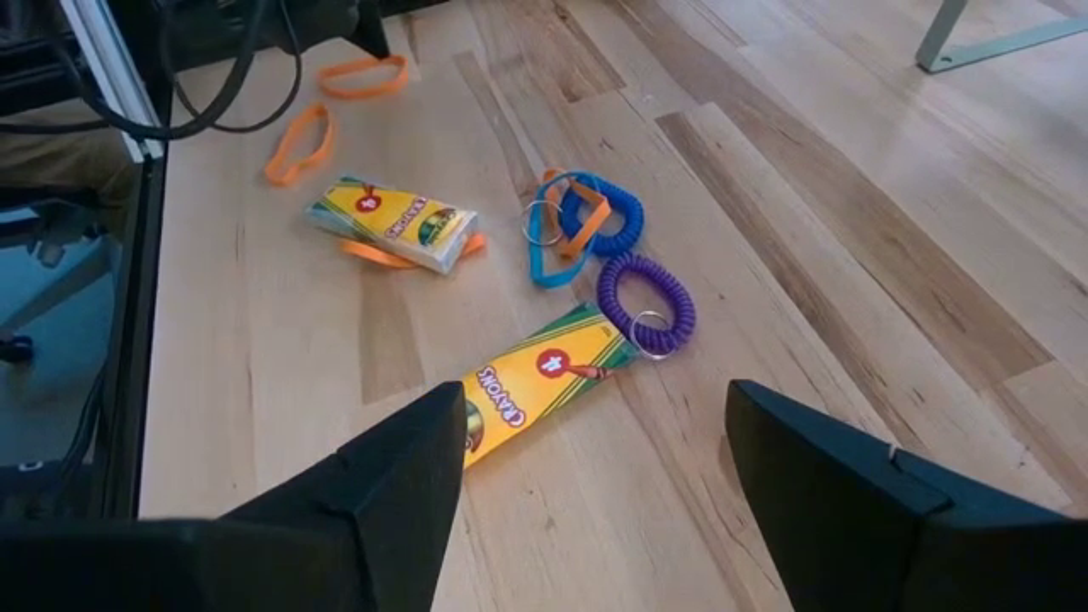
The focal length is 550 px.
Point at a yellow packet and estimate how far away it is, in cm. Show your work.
Position in the image: (527, 383)
Edges: (512, 348), (552, 411)
Size in pixels = √((552 - 512)² + (411 - 348)²) = 75 px
Physical size ≈ 3.5 cm
Depth = focal length × physical size / size in pixels = 550 × 3.5 / 75 = 25.7 cm
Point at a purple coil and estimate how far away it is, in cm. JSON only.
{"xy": [658, 340], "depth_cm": 26.0}
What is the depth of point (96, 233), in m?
1.25
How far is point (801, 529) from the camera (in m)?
0.08
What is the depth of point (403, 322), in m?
0.28
